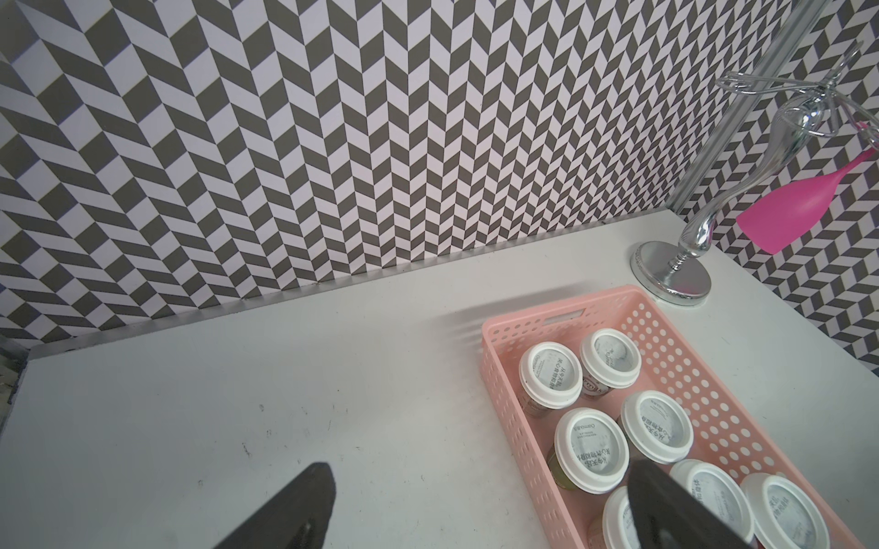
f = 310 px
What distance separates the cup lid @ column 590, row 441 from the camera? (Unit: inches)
12.2 in
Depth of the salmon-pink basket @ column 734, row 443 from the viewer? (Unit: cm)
35.9 cm
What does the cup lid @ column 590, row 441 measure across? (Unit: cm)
7.3 cm
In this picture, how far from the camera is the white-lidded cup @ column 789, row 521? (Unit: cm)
28.8 cm
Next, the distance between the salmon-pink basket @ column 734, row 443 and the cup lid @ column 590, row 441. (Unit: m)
0.196 m
